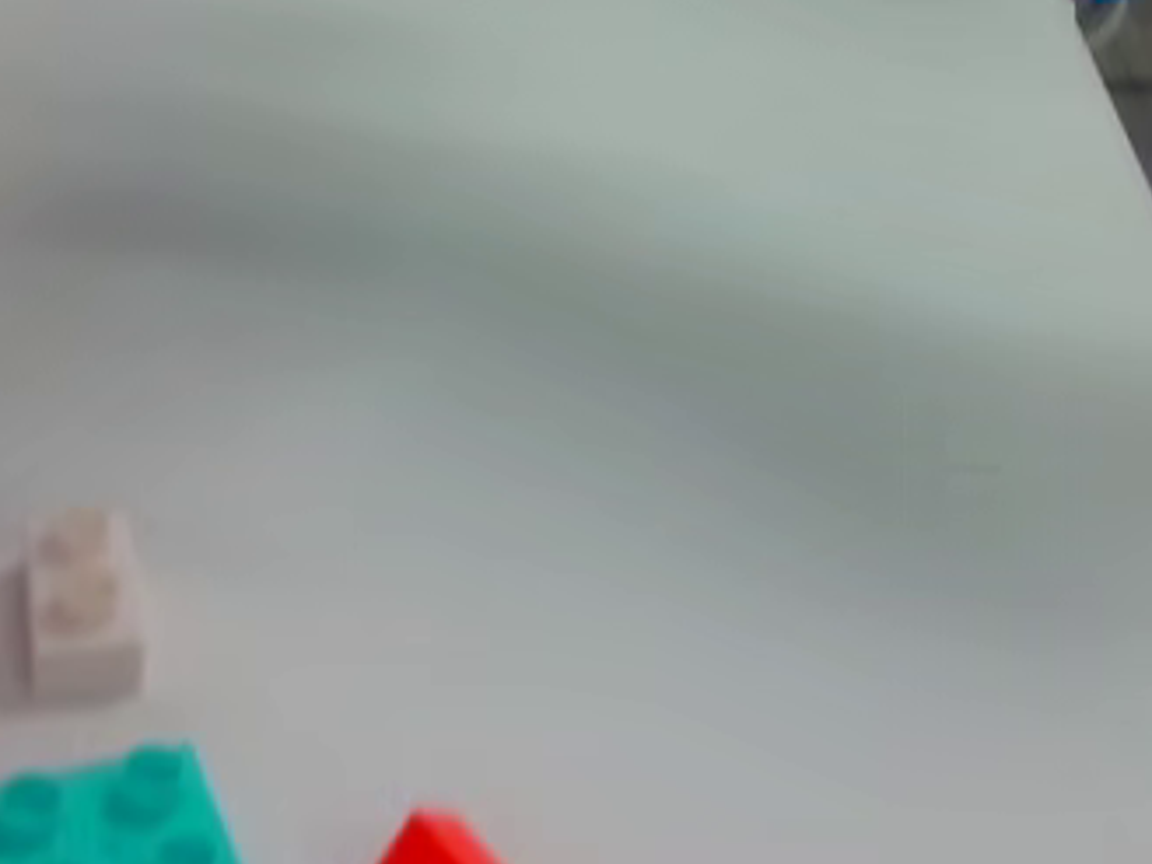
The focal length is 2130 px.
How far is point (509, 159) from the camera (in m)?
0.483
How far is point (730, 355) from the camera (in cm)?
42.1
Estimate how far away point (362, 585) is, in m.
0.344
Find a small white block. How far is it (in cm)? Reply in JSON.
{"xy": [82, 578], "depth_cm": 32.0}
